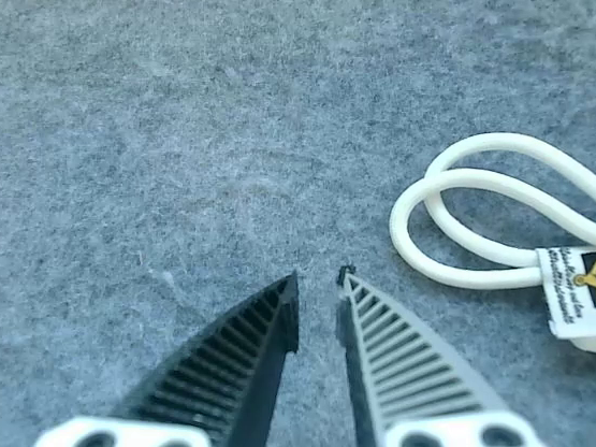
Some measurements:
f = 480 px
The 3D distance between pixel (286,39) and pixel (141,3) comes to 69 mm.
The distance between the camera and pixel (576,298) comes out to 138 mm.
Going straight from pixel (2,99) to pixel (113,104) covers 50 mm.
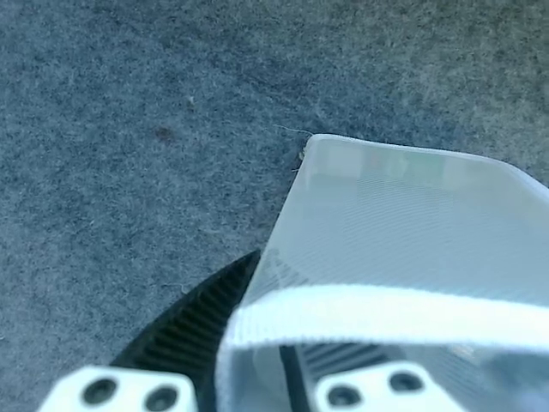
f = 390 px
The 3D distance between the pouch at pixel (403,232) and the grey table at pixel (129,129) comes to 179 mm.
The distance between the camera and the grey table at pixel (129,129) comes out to 245 mm.
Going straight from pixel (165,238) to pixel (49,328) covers 97 mm.
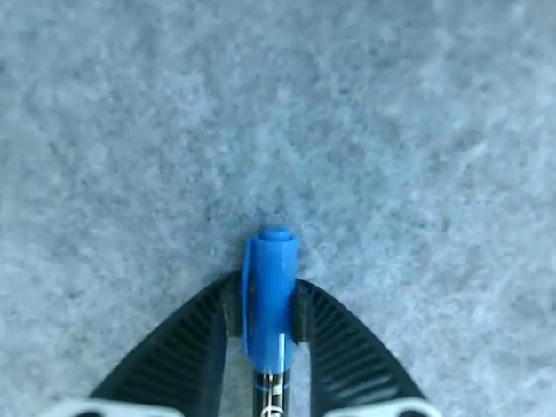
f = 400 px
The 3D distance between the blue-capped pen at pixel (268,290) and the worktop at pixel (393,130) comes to 55 mm.
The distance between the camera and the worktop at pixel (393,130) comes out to 109 mm.
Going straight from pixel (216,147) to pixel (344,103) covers 36 mm.
